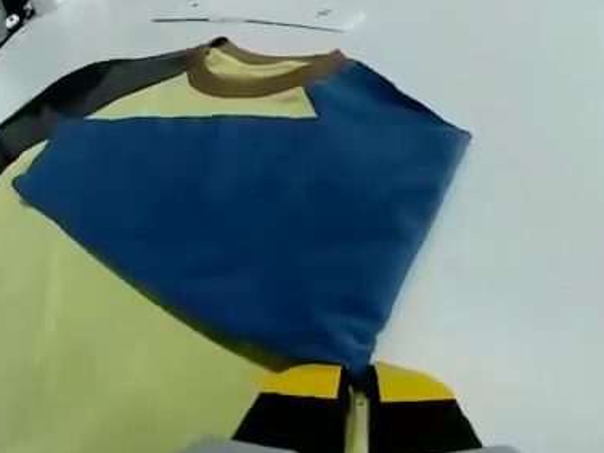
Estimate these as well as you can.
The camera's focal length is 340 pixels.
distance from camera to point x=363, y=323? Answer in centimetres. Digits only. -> 11.9
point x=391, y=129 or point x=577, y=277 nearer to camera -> point x=577, y=277
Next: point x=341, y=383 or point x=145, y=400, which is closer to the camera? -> point x=341, y=383
